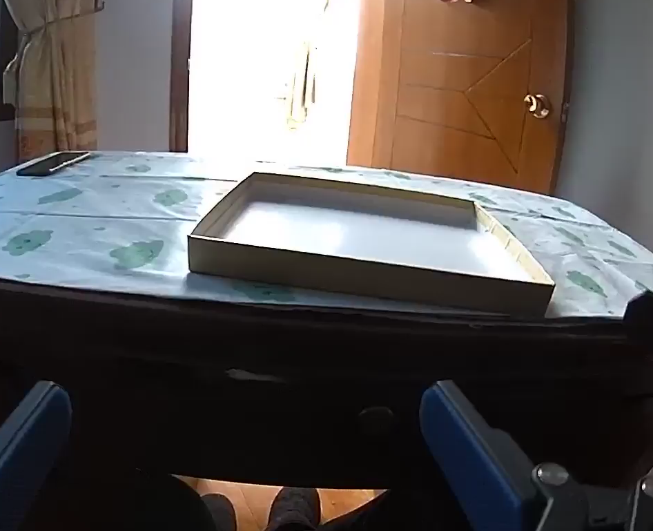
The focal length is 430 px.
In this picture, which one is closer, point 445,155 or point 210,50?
point 445,155

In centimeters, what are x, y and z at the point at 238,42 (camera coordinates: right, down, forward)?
(-57.9, -162.6, 271.3)

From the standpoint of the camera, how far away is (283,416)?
1.048ft

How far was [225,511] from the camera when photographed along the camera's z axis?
794mm

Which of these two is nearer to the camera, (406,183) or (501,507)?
(501,507)

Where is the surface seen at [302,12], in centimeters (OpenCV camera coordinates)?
(-10.1, -190.3, 278.3)

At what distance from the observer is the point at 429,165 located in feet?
4.62

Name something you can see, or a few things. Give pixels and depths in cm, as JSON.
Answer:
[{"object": "open door", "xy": [478, 21], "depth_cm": 109.3}, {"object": "phone", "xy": [53, 164], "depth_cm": 61.5}, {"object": "round knob", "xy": [375, 420], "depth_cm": 31.7}, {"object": "cloud-print tablecloth", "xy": [63, 228], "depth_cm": 37.2}]

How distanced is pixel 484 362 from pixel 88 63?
1.27 metres

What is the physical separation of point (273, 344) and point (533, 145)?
106.1 cm

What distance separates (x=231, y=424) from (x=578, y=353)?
0.31 m

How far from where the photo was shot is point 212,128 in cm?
291.7

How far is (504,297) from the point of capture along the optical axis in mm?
318

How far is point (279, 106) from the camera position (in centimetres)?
307.2

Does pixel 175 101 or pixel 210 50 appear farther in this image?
pixel 210 50

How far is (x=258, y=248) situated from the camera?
31.2 centimetres

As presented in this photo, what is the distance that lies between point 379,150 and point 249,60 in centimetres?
175.4

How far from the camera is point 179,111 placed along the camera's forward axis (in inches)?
49.22
